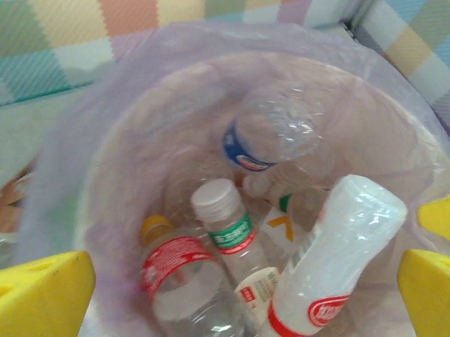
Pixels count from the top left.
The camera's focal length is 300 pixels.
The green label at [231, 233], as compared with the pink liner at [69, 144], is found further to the right in the image.
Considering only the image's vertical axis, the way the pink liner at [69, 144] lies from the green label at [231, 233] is up.
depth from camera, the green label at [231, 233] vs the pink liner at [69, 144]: farther
